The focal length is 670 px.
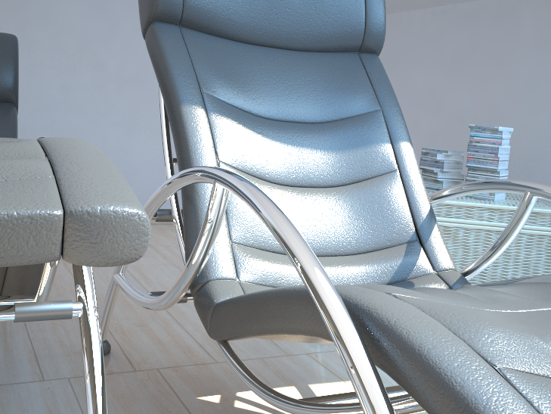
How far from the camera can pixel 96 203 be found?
0.55 m

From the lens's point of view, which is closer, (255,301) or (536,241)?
(255,301)

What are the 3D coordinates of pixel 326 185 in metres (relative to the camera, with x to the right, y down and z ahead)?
(0.13, -0.05, 1.72)

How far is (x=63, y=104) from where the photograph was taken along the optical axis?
3.97 metres

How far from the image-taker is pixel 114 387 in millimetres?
1847

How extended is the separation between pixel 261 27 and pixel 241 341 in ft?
3.43

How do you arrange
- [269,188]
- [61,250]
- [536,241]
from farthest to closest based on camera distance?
[536,241], [269,188], [61,250]

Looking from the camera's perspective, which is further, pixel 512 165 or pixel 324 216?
pixel 512 165

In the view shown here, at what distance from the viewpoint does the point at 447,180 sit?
109 inches

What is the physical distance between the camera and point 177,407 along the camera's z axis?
1.76 meters

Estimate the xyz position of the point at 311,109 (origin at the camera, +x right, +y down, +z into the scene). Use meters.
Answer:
(0.10, -0.27, 1.82)

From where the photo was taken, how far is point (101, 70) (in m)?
4.02

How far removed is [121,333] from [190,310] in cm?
36

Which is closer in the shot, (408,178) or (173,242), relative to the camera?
(408,178)

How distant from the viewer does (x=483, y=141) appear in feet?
8.54

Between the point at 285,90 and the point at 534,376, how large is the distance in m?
1.19

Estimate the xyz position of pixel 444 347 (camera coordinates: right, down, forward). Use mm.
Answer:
(191, 159, 754)

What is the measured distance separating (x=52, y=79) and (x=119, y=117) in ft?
1.44

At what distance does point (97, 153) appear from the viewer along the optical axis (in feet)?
2.59

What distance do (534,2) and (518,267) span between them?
159cm

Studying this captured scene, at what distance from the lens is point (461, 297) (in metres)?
1.09

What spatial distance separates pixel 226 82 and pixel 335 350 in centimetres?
103

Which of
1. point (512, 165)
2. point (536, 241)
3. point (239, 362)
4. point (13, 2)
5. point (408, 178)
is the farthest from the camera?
point (13, 2)
